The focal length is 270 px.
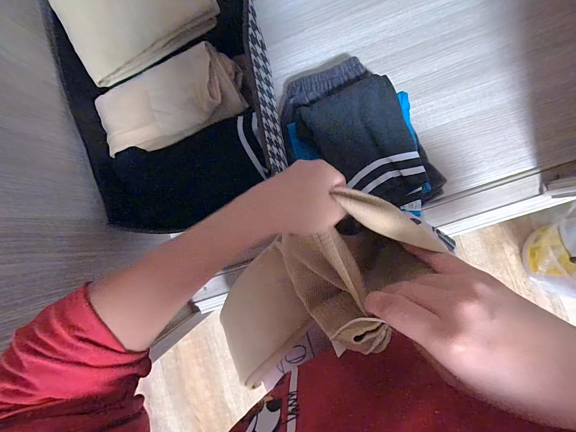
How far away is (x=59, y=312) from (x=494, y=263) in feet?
2.64

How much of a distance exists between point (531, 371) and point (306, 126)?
0.44 m

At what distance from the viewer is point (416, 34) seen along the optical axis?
549mm

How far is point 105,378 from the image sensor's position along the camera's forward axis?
0.19 meters

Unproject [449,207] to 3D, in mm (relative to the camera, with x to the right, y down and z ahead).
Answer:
(322, -16, 535)

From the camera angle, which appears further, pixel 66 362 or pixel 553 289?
pixel 553 289

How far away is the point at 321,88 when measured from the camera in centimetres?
52.3

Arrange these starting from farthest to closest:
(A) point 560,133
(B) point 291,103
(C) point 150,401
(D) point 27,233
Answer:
(C) point 150,401, (A) point 560,133, (B) point 291,103, (D) point 27,233

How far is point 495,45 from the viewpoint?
1.728ft

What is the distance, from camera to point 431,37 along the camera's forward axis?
0.55 metres

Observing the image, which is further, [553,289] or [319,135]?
[553,289]

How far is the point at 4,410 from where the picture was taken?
15.5 cm

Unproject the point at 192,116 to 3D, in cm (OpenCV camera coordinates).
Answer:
(-15.8, -16.5, 44.5)

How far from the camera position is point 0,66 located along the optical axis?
1.097 ft

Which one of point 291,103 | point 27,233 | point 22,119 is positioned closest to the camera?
point 27,233

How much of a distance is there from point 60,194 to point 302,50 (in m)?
0.52

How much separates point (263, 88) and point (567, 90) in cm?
65.4

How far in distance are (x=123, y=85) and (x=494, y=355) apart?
22.39 inches

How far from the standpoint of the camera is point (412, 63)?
549mm

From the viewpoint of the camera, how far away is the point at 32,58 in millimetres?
387

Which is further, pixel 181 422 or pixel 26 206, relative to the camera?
pixel 181 422

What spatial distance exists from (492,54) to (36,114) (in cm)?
78.1

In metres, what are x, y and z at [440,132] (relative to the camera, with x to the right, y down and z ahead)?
(0.307, -0.169, 0.540)
